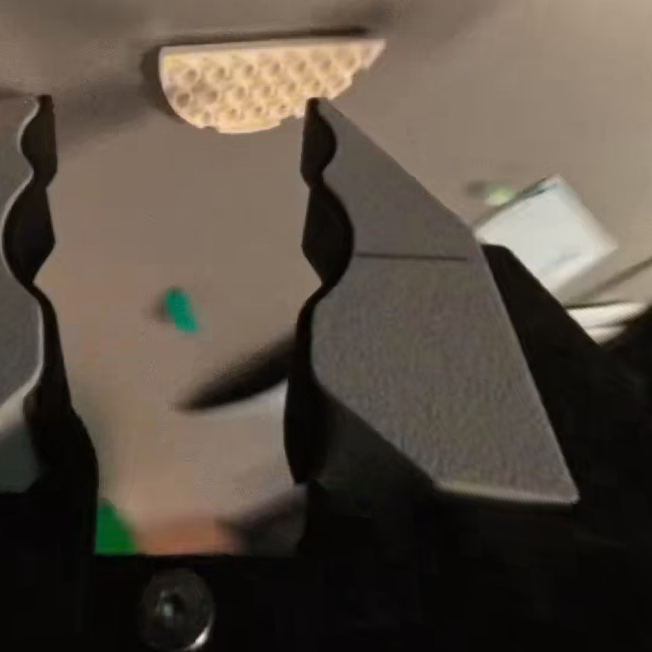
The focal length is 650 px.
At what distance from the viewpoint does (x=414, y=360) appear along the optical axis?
0.082 m

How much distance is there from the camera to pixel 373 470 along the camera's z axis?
75 millimetres

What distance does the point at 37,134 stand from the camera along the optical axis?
10.7cm

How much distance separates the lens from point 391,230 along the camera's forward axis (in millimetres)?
99

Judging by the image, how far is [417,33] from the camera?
18.1cm
